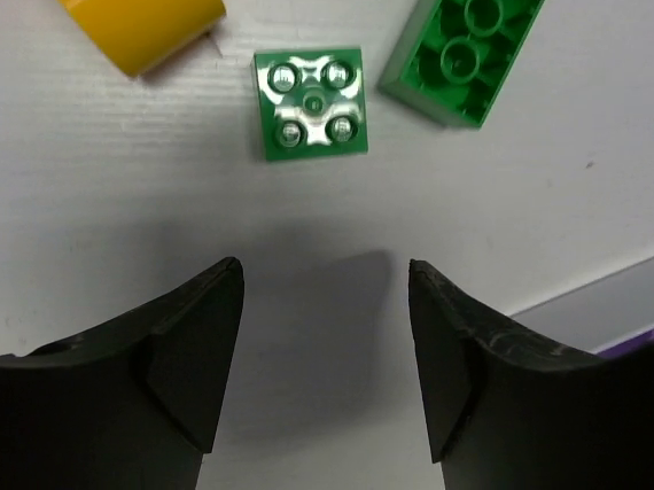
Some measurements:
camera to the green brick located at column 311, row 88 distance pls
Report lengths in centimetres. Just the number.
13.1

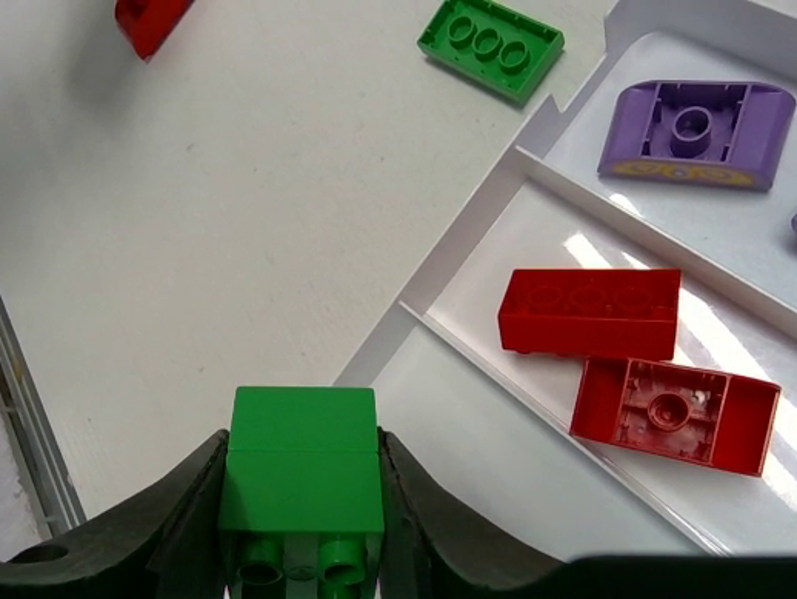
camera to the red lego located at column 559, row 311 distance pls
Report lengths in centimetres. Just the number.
23.7

